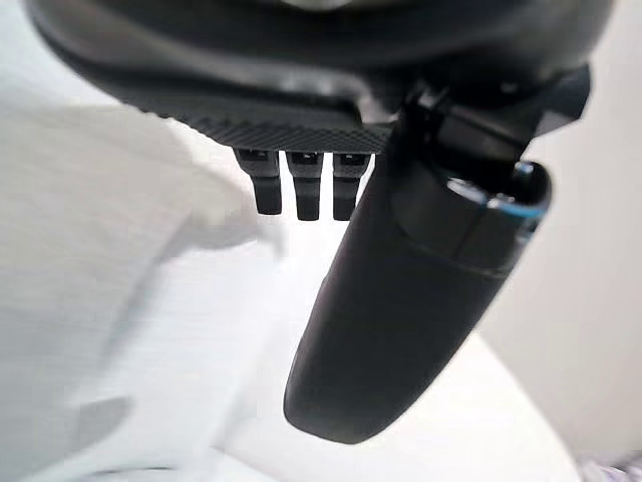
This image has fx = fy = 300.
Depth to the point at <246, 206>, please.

about 23.2 cm

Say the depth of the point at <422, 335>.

about 6.5 cm

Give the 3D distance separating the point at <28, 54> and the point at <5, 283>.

about 10.9 cm

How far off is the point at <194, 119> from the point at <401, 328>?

about 6.0 cm

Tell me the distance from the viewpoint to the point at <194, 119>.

about 6.1 cm

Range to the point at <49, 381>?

about 17.4 cm

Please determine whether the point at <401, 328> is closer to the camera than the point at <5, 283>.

yep

